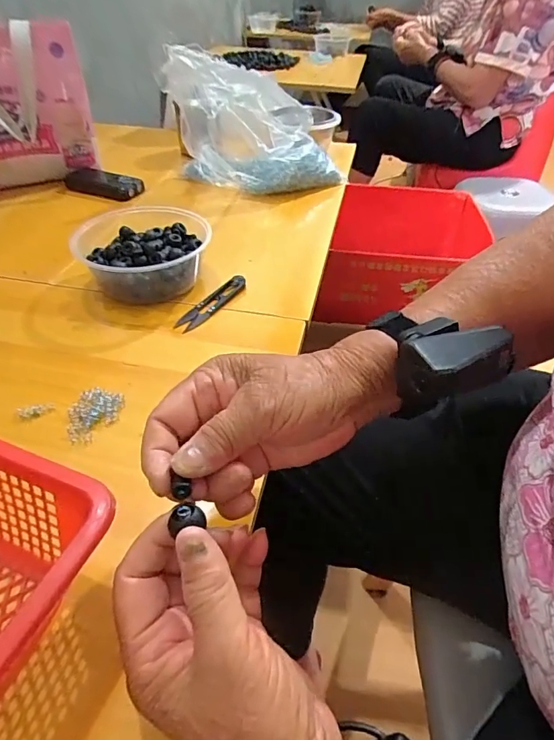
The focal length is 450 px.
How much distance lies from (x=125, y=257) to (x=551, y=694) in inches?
18.75

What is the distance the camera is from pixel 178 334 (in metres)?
0.443

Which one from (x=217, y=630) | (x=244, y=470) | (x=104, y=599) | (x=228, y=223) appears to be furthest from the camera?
(x=228, y=223)

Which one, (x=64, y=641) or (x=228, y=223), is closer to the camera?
(x=64, y=641)

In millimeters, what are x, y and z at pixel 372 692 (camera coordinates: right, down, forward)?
(140, 472, 652)

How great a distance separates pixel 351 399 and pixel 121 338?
10.62 inches

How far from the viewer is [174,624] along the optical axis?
208 millimetres

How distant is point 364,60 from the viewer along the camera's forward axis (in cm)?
166.3

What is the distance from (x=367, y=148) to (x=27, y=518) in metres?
1.471

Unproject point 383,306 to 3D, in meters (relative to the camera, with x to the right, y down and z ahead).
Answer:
(0.220, -0.130, 0.916)

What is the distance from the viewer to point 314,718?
18.9cm

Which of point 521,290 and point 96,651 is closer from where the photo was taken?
point 96,651

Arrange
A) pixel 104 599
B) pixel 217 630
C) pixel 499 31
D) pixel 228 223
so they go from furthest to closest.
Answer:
pixel 499 31 → pixel 228 223 → pixel 104 599 → pixel 217 630

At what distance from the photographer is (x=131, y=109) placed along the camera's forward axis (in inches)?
52.10

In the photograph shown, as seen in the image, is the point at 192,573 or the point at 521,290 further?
the point at 521,290

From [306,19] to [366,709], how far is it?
2.599 metres

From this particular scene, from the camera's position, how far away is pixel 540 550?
249 mm

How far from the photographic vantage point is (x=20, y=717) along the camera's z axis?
22.2 cm

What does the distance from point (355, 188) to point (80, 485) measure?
104.0cm

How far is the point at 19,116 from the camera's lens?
0.617 meters

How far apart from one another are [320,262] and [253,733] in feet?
2.299

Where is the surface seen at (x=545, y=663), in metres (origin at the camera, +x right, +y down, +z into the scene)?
(0.140, 0.153, 0.232)

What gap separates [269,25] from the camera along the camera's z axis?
1936 millimetres
